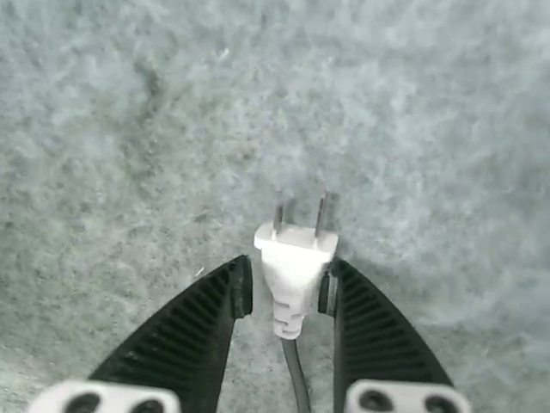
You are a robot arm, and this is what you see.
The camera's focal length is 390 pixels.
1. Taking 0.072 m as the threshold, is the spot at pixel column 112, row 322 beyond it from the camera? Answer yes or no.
Yes
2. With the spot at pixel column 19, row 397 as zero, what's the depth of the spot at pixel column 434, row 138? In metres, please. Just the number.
-0.091
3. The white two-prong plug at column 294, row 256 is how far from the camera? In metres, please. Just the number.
0.116
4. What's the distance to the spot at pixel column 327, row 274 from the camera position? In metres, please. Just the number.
0.116
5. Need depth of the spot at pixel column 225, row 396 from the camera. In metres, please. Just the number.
0.170
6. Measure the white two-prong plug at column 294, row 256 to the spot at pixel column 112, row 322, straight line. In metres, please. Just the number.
0.091
